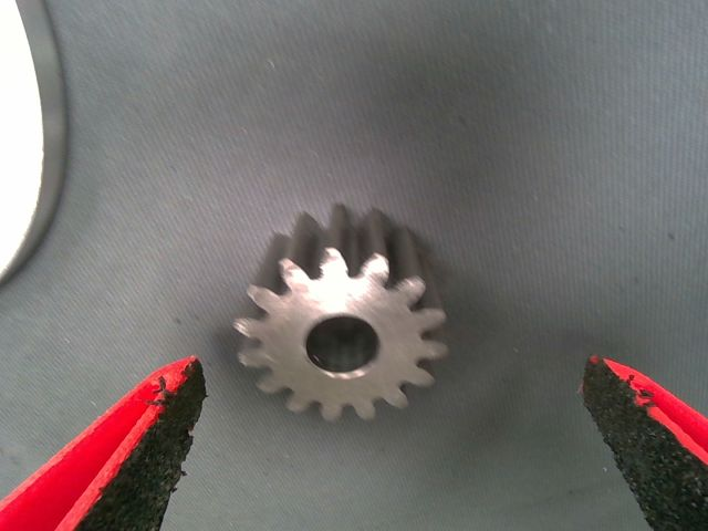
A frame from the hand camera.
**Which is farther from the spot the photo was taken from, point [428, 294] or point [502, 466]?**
point [502, 466]

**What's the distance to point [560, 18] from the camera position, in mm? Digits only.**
80

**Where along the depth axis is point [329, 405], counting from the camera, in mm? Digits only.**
95

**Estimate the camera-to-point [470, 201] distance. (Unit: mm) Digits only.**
97

